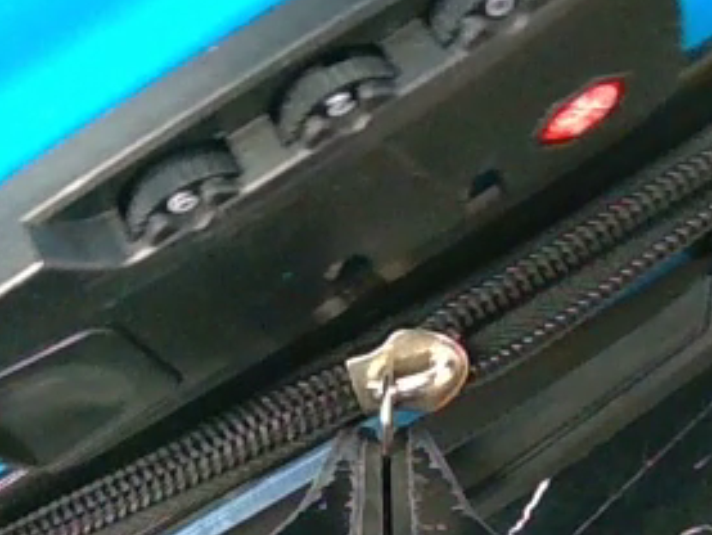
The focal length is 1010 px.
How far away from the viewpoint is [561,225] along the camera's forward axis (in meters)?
0.138

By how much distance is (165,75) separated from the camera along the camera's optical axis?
11.0 centimetres

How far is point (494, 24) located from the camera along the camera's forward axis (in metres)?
0.106

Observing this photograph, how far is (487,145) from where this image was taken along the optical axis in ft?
0.386

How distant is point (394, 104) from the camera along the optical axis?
4.25 inches

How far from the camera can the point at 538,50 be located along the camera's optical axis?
4.25 inches

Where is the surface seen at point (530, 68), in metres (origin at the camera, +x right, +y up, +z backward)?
(0.019, 0.022, -0.110)

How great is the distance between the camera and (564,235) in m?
0.138

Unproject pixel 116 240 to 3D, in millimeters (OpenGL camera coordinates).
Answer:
(-26, 3, -113)

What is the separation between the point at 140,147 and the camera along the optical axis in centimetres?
11.0

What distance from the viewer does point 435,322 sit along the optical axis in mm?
141

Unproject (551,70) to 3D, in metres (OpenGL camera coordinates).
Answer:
(0.022, 0.022, -0.112)
